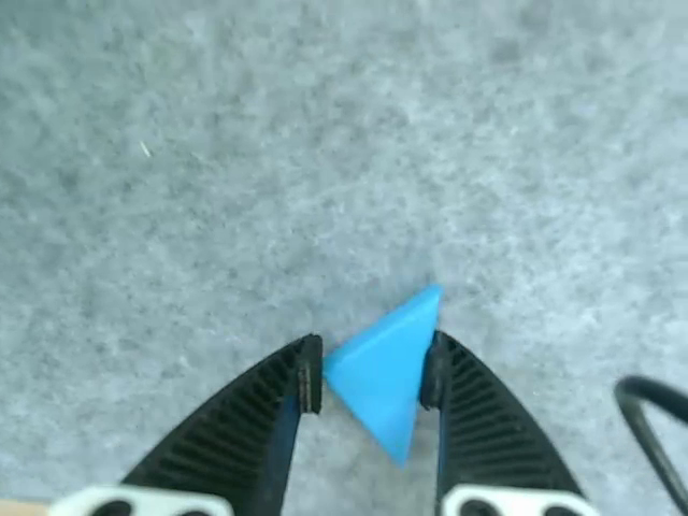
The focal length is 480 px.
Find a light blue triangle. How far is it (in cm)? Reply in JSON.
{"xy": [373, 371], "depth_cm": 11.1}
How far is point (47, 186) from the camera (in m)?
0.114
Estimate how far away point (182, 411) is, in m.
0.132
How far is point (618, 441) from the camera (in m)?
0.128
